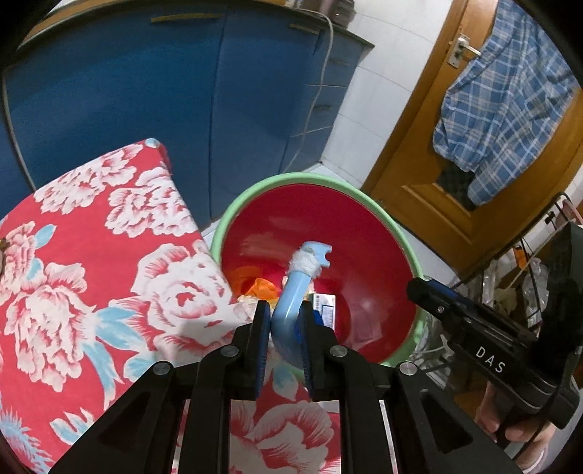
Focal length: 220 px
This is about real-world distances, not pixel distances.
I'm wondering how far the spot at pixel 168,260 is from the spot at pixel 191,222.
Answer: 4.4 cm.
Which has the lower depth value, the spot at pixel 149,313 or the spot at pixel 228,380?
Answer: The spot at pixel 228,380.
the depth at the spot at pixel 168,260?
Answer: 16.4 cm.
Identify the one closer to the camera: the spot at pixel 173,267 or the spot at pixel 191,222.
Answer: The spot at pixel 173,267.
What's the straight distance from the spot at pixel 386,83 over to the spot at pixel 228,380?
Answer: 116.8 cm.
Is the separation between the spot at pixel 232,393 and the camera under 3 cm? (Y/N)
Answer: N.
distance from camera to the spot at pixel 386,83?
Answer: 75.2 cm.
